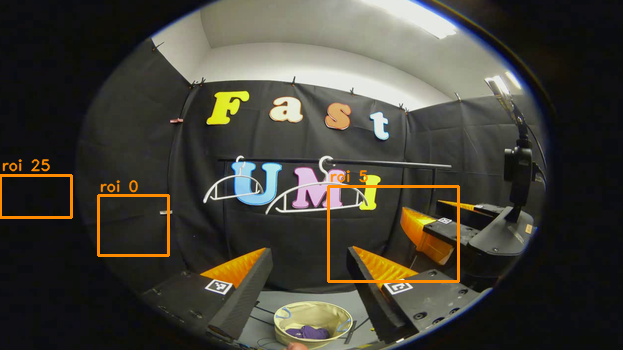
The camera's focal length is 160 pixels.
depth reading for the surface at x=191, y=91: 0.806 m
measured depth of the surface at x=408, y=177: 1.185 m
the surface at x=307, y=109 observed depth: 1.053 m
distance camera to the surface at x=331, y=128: 1.090 m
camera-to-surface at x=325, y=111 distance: 1.087 m
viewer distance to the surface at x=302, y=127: 1.042 m
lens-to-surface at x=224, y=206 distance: 0.670 m
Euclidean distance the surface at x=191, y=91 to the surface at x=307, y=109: 0.972 m
